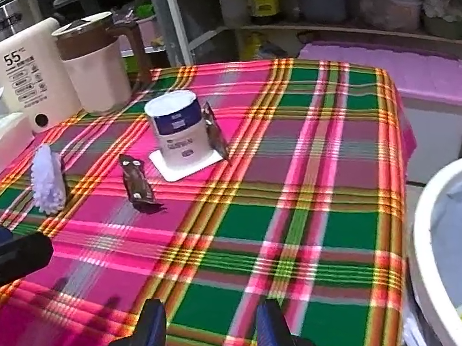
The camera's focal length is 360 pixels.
Prompt: Looking at the picture, what's the actual width of the paper cup in millimetres? Roughly is fine. Don't use digits.
Response: forty-three millimetres

Prompt: Longest visible extent of the paper cup in millimetres? Roughly is fine. Don't use digits.
Response: sixty-eight millimetres

Prompt: The paper cup is how far from the camera in millimetres? Roughly is fine. Don't use digits.
Response: two hundred eighty-eight millimetres

